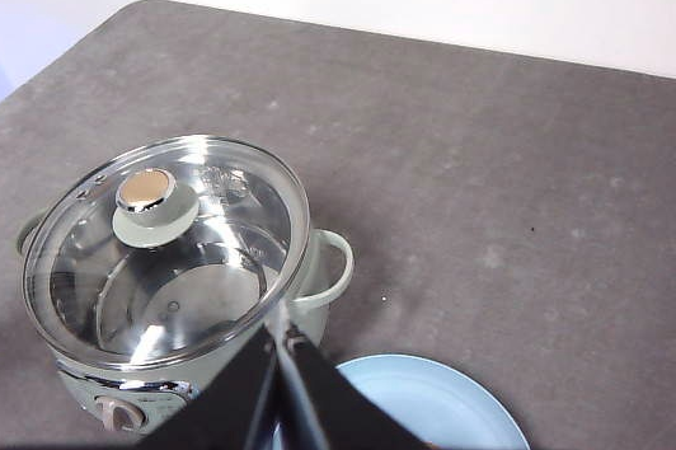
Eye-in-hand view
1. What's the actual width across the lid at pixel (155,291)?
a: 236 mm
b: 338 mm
a
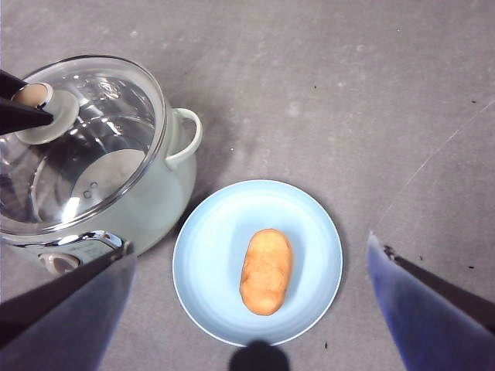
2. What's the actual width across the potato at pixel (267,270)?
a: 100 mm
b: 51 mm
b
